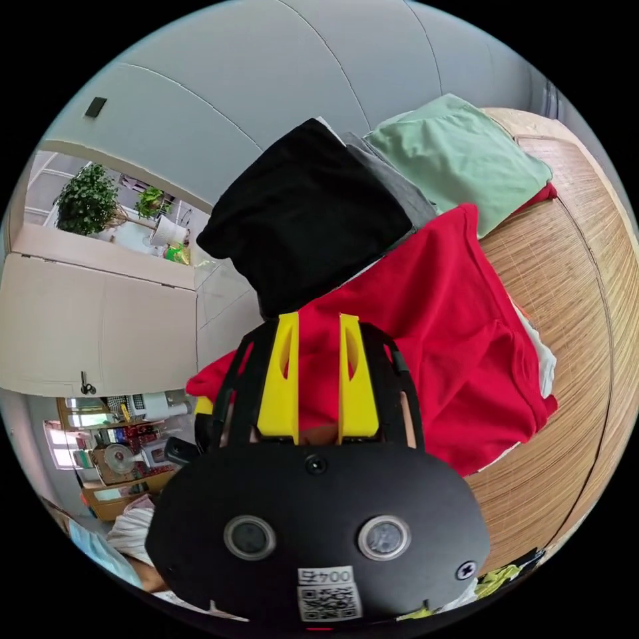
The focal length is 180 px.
Looking at pixel (188,215) and pixel (235,308), the camera sits closer to pixel (235,308).
The estimated depth of pixel (248,295) from the camera is 1.25 m.
Looking through the camera, pixel (356,205) is about 0.21 m away.
The distance from pixel (248,295) to pixel (370,424) is 1.32 m.
In the depth comparison of pixel (178,371) and pixel (273,337), the closer one is pixel (273,337).
In camera coordinates, pixel (370,424) has a depth of 0.06 m.
As the crow flies, pixel (178,371) to pixel (356,205) is 1.77 m.
